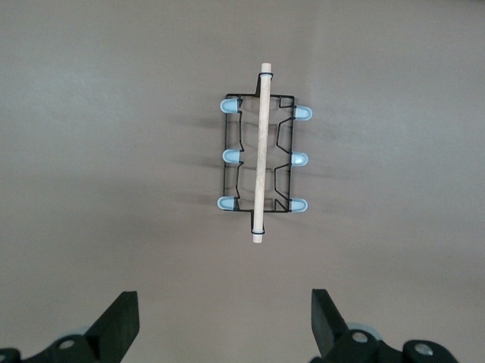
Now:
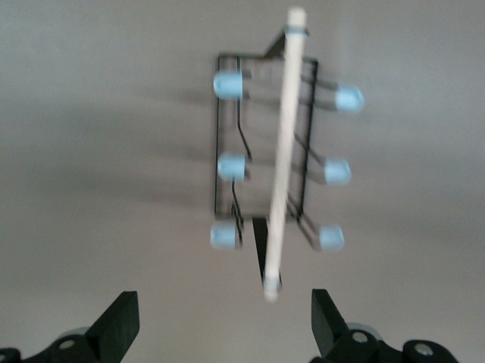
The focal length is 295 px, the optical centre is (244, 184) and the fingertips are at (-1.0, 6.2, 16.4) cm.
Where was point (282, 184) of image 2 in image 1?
[263, 164]
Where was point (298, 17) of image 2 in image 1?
[269, 66]
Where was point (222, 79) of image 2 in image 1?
[226, 104]
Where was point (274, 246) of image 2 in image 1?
[258, 204]
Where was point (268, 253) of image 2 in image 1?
[254, 212]
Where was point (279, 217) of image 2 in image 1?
[262, 186]
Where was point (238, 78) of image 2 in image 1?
[235, 101]
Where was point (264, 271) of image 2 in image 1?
[253, 227]
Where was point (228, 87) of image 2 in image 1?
[230, 108]
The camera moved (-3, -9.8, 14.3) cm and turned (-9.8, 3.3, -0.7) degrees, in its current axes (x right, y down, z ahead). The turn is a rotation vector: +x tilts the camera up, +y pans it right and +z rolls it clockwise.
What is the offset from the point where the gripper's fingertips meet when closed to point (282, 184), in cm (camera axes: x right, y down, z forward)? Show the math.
Same point in image 1: (263, 164)
Lens distortion: small
Without the rotation = (263, 164) rotated by (9.8, -3.3, 0.7) degrees = (247, 112)
Parallax in y = 112 - 184 = -72 px
Pixels from centre = 112 - 184 = -72 px
Depth = (focal length × move down - pixels from centre × move ahead) / parallax = (295 × (-9.8) - (-72) × 14.3) / (-72) = (-2891 - (-1029.6)) / (-72) = -1861.4 / (-72) = 25.9 cm
Right of the camera = (x - centre x) × depth / focal length = (282 - 244) × 25.9 / 295 = 3.3 cm
Down from the camera = (y - centre y) × depth / focal length = (184 - 184) × 25.9 / 295 = 0.0 cm
From the fingertips = (right, down, depth) - fingertips = (3.3, 0.0, 25.9) - (-1.0, 6.2, 16.4) = (4.3, -6.2, 9.5) cm
Between the fingers? no
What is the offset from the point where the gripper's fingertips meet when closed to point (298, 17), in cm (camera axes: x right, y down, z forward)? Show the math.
Same point in image 1: (269, 66)
Lens distortion: small
Without the rotation = (269, 66) rotated by (9.8, -3.3, 0.7) degrees = (255, 3)
Parallax in x = 255 - 298 = -43 px
Pixels from centre = 255 - 244 = 11 px
Depth = (focal length × move right - pixels from centre × move ahead) / parallax = (295 × (-3) - 11 × 14.3) / (-43) = (-885 - 157.3) / (-43) = -1042.3 / (-43) = 24.2 cm
Right of the camera ≈ 4.4 cm
Down from the camera ≈ -13.9 cm
From the fingertips = (right, down, depth) - fingertips = (4.4, -13.9, 24.2) - (-1.0, 6.2, 16.4) = (5.4, -20.1, 7.8) cm
Between the fingers? no
